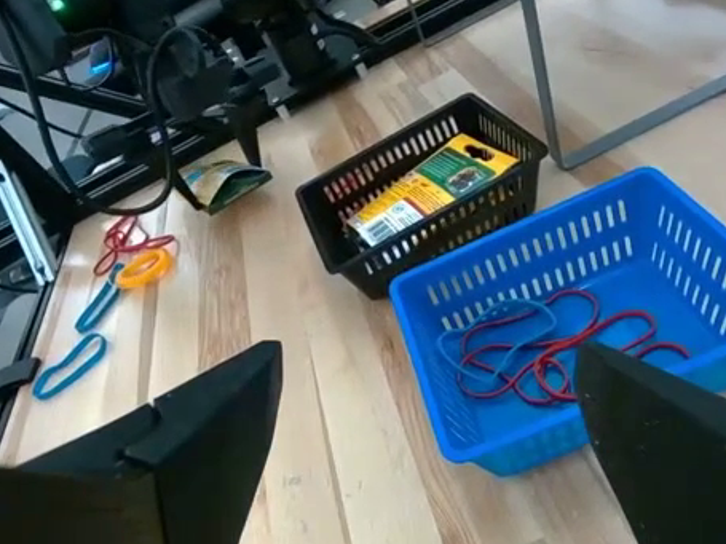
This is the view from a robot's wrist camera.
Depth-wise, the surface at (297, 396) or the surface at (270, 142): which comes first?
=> the surface at (297, 396)
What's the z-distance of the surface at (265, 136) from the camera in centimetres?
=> approximately 61.8 centimeters
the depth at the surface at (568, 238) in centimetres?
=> approximately 28.1 centimeters
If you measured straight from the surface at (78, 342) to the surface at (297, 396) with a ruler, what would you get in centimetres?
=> approximately 25.1 centimeters
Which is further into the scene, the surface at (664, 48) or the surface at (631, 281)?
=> the surface at (664, 48)
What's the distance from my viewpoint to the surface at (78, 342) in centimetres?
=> approximately 46.8 centimeters
